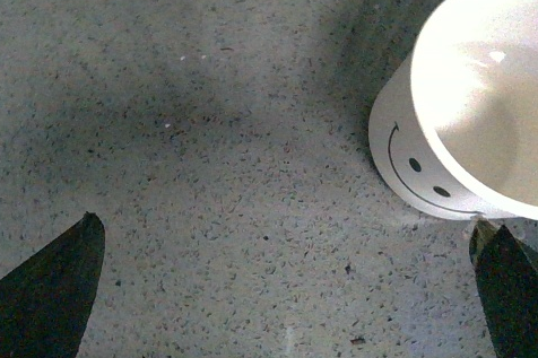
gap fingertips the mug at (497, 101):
19.7 cm
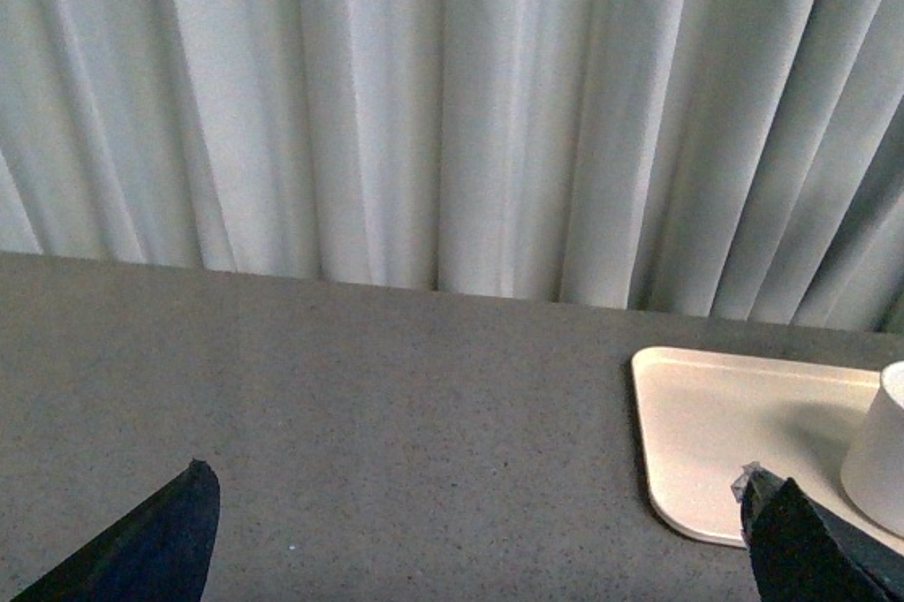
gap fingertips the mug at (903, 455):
39.6 cm
